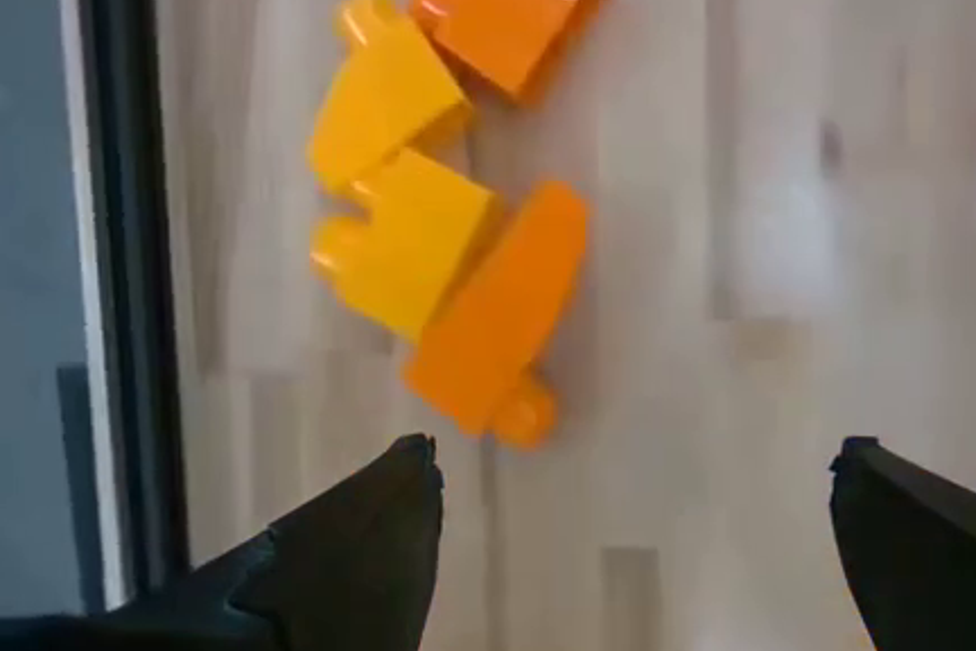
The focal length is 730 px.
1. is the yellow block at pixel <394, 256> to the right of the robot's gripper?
no
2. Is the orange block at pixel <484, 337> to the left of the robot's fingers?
yes
